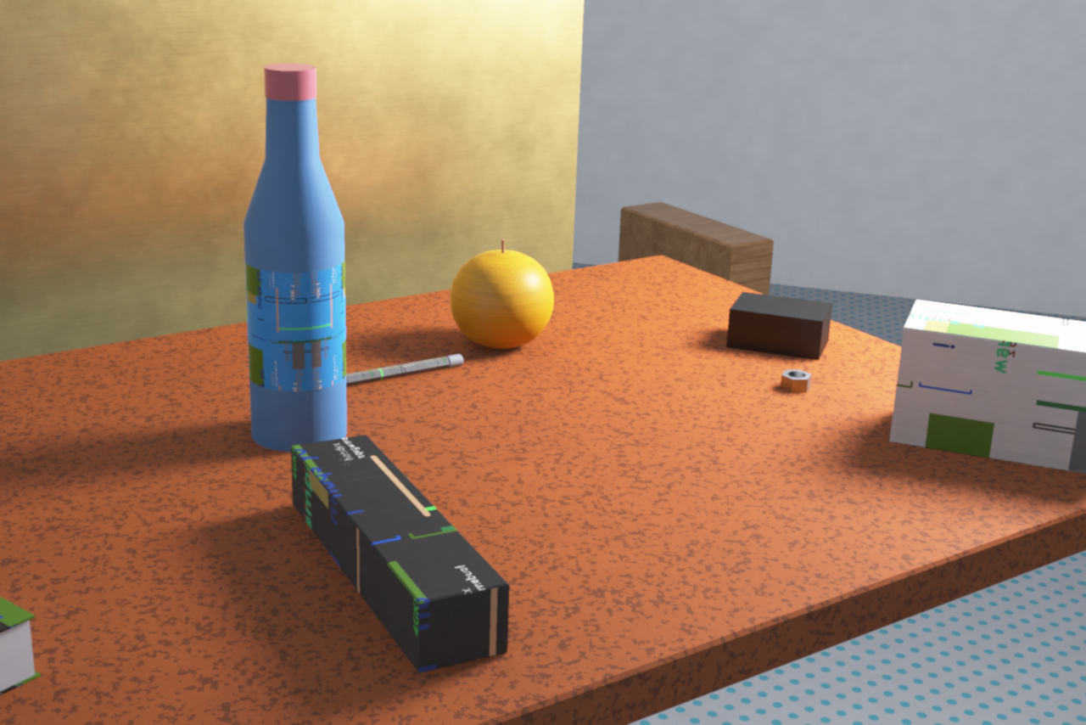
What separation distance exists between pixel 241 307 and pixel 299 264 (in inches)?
18.08

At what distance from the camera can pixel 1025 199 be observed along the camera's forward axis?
360.2 cm

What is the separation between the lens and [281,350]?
0.867 m

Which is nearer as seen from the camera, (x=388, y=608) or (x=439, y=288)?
(x=388, y=608)

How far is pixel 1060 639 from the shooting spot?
2.136m

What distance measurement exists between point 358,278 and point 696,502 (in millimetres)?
596

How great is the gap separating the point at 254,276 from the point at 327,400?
89 mm

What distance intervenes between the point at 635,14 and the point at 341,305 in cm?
297.9

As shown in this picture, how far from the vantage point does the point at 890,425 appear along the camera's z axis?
3.163ft

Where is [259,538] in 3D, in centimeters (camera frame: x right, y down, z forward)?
(-15.4, 9.5, 77.9)

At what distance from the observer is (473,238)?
55.57 inches

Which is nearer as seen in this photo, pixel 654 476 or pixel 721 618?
pixel 721 618

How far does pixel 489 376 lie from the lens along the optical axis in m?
1.027

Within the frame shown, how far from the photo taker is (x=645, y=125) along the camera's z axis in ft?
12.450

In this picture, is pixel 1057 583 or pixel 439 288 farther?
pixel 1057 583

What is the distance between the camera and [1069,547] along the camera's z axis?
85.1 centimetres

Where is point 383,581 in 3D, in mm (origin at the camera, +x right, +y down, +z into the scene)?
(-76, 104, 688)
